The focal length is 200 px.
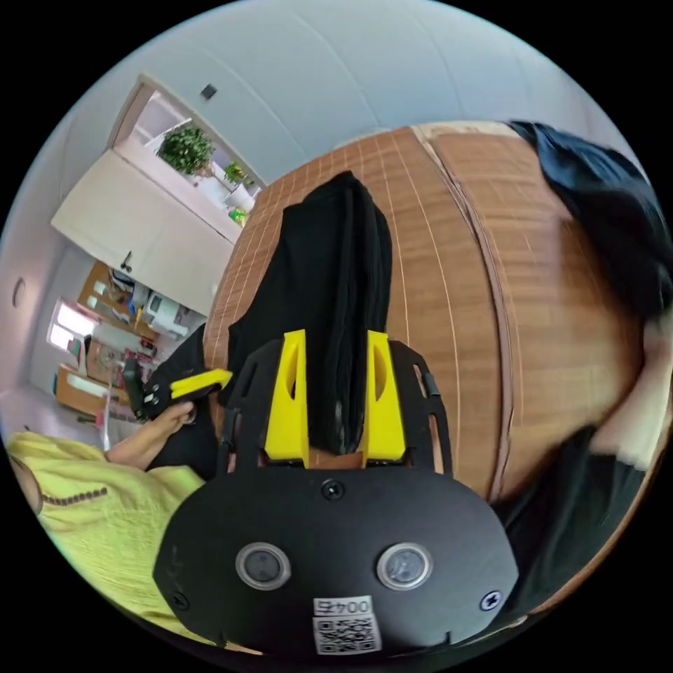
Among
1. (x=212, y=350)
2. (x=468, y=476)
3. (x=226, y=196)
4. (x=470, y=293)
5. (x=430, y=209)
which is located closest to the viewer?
(x=468, y=476)

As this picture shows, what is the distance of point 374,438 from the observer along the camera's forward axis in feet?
0.214

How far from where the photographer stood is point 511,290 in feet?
0.737

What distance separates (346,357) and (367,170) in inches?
24.20

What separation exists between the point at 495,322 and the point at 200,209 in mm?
2660

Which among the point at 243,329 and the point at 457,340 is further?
the point at 243,329

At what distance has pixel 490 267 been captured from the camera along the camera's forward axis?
24.8 cm

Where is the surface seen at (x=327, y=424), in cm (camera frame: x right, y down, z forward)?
(-1.8, 11.5, 26.4)

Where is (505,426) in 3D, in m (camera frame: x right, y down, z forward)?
(0.215, 0.108, 0.186)

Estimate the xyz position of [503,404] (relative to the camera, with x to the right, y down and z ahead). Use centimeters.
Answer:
(21.4, 8.0, 19.6)

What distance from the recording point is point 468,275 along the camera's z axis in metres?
0.266

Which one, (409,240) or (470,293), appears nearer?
(470,293)

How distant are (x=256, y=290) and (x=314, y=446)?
44.7 cm

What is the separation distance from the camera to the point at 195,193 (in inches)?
57.58

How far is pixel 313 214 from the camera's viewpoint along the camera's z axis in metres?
0.419

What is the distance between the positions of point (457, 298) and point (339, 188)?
0.373m

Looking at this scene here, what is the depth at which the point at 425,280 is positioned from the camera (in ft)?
0.989

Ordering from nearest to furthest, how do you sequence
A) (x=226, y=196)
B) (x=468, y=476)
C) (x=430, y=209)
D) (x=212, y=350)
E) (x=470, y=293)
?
(x=468, y=476), (x=470, y=293), (x=430, y=209), (x=212, y=350), (x=226, y=196)

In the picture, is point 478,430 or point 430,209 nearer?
point 478,430

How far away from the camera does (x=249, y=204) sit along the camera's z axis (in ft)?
7.173

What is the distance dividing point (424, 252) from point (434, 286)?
77 millimetres

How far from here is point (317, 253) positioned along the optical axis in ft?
1.249

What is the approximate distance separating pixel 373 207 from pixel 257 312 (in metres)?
0.336
